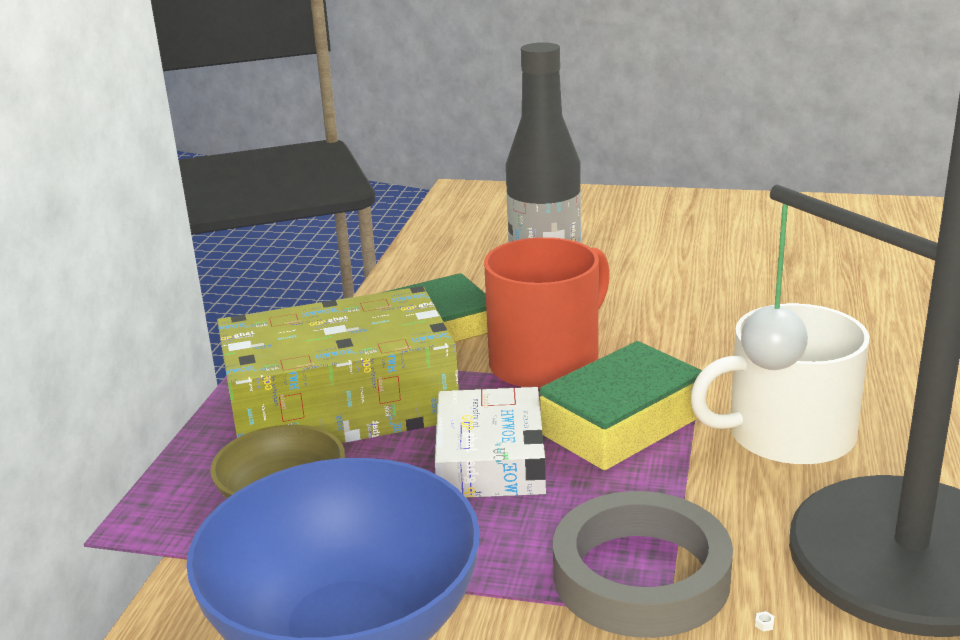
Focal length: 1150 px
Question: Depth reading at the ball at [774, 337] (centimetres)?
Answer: 69.0

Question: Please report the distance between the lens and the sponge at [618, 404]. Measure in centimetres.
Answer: 77.6

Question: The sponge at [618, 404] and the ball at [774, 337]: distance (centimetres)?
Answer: 12.8

